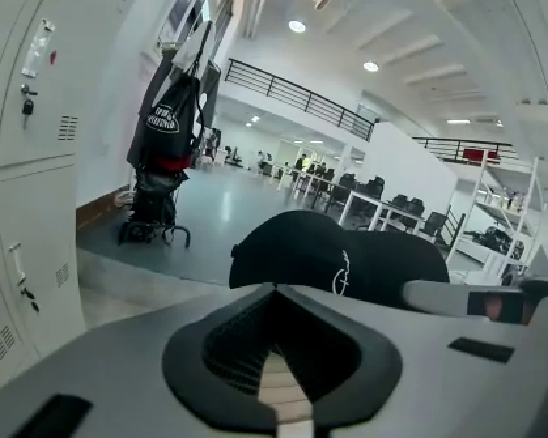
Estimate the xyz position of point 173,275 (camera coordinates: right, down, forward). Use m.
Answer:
(-0.597, 0.350, 1.106)

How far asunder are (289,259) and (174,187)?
1.171 meters

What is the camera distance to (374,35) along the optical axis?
424.8 cm

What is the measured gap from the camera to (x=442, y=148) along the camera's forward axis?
232.83 inches

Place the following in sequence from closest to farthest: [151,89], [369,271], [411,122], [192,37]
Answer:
[369,271], [192,37], [151,89], [411,122]

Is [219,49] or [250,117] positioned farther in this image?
[250,117]

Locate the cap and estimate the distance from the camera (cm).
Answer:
[357, 258], 20.1 cm

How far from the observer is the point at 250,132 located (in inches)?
267.83

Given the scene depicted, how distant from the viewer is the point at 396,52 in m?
4.676

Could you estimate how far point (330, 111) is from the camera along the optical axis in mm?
6371

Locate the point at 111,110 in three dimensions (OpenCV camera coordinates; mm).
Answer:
(-1153, -726, 1014)

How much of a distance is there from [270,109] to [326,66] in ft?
8.847

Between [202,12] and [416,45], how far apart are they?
249.07 inches

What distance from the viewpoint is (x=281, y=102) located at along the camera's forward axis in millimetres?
5990

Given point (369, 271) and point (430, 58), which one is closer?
point (369, 271)

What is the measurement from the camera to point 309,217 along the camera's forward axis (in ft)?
0.754

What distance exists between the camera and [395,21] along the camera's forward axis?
3368 mm

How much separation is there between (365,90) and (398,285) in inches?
336.85

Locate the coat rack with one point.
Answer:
(164, 152)
